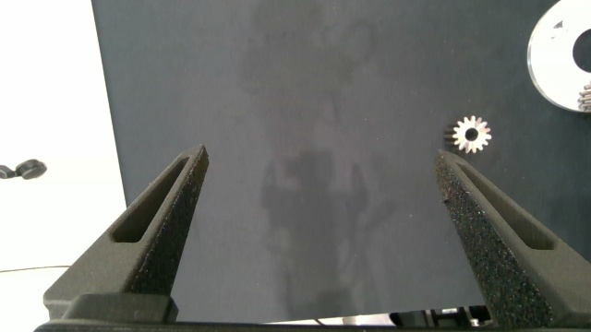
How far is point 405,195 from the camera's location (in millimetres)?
375

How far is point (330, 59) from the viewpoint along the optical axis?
1.203 ft

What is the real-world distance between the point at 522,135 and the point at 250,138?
333 mm

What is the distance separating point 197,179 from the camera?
114 mm

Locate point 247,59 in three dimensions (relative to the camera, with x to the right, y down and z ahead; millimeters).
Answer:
(-60, -132, 372)

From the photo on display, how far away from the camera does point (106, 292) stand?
0.063 m

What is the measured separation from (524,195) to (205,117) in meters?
0.410

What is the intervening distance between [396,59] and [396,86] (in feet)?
0.105

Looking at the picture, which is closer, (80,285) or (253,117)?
(80,285)

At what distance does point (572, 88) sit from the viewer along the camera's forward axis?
346mm

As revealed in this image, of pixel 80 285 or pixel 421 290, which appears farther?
pixel 421 290

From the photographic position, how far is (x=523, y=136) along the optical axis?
1.182 feet

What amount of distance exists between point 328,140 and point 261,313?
0.809 feet

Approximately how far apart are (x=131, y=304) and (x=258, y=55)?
1.152ft

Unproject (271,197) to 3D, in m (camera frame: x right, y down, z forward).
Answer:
(-0.031, 0.042, 0.387)

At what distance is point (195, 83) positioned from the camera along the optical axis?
14.88 inches

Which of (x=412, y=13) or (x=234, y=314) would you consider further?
(x=234, y=314)

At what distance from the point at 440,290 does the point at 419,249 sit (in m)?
0.060

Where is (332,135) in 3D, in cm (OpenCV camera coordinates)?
(4.7, -3.8, 37.5)

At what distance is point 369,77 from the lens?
36.6 centimetres

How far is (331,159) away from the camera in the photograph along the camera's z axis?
378mm
